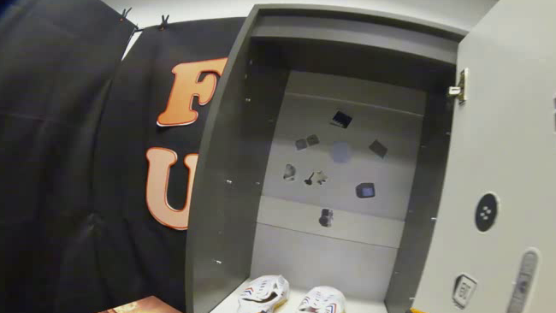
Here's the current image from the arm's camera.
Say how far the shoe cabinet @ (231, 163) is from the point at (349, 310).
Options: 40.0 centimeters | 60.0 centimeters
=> 40.0 centimeters
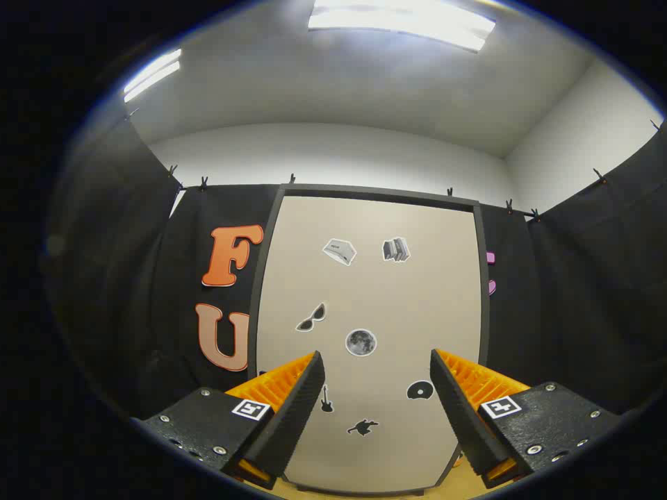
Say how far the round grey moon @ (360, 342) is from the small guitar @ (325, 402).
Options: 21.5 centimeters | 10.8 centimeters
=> 10.8 centimeters
